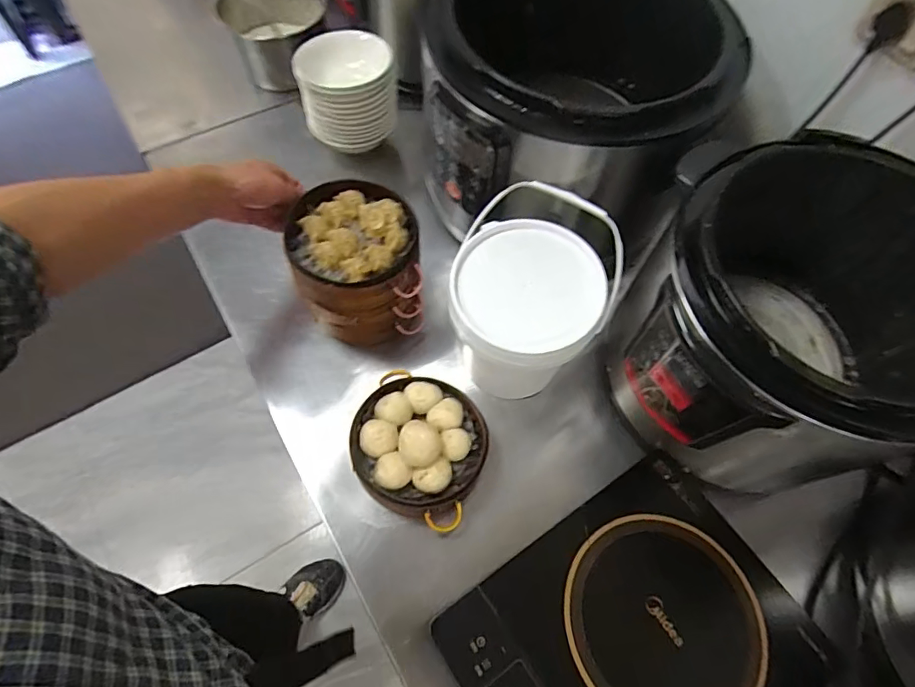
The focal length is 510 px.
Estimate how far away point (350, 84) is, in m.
0.771
